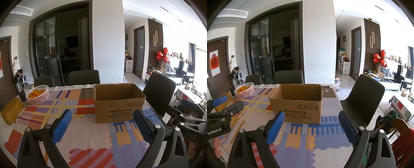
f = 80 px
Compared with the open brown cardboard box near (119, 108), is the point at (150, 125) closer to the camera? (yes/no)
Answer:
yes
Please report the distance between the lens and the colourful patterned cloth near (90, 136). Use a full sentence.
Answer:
Seen from the camera, the colourful patterned cloth near (90, 136) lies at a depth of 30.9 cm.
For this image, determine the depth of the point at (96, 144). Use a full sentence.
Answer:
The z-distance from the camera to the point at (96, 144) is 27.6 cm.
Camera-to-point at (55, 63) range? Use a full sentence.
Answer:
The z-distance from the camera to the point at (55, 63) is 147.5 cm.
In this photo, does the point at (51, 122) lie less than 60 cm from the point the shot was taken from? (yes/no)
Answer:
yes
